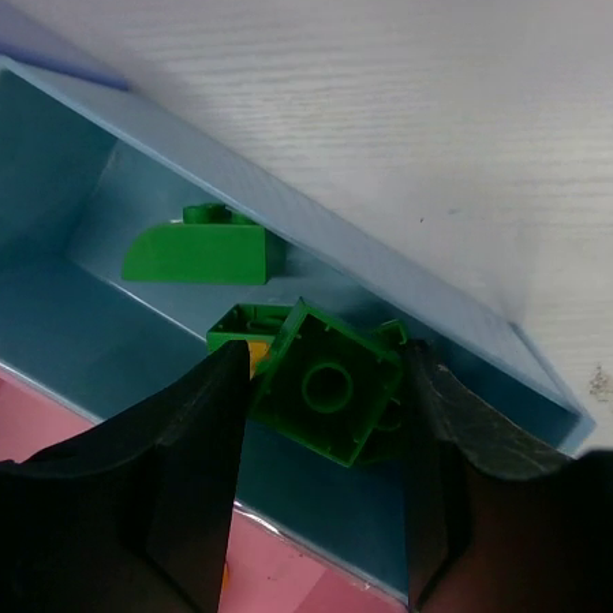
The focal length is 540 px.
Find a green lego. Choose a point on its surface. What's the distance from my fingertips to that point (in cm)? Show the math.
Where the fingertips would meet: at (317, 354), depth ≈ 14.9 cm
Green lego: at (216, 245), depth ≈ 16.3 cm
Forward = object depth − fingertip depth = 16.3 − 14.9 = 1.4 cm
Right of the fingertips ≈ -3.1 cm
Down from the fingertips ≈ -3.2 cm
Straight-line distance = √(forward² + right² + down²) = √(1.4² + (-3.1)² + (-3.2)²) = 4.7 cm
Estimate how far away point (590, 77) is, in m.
0.174
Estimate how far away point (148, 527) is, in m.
0.079
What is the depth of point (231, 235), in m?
0.162
